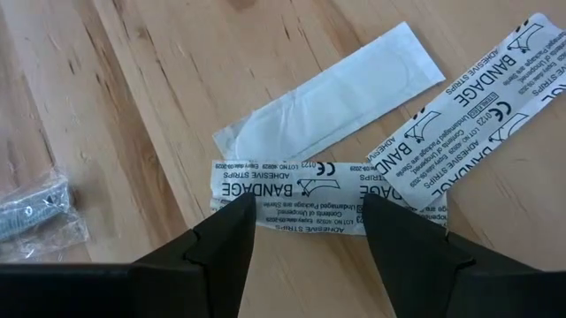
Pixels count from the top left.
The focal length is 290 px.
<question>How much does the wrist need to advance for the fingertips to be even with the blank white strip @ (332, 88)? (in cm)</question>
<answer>2.4 cm in the pointing direction.</answer>
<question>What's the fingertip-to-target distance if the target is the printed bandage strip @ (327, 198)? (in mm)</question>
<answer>8 mm, roughly.</answer>
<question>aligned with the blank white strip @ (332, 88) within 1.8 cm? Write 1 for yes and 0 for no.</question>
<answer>0</answer>
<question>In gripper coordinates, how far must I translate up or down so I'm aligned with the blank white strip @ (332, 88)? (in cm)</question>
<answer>It's 4.3 cm up in the gripper's frame.</answer>
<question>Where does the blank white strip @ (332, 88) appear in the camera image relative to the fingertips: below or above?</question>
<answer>In the camera image, the blank white strip @ (332, 88) is above the fingertips.</answer>
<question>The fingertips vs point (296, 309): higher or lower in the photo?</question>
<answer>The fingertips are higher in the photo.</answer>
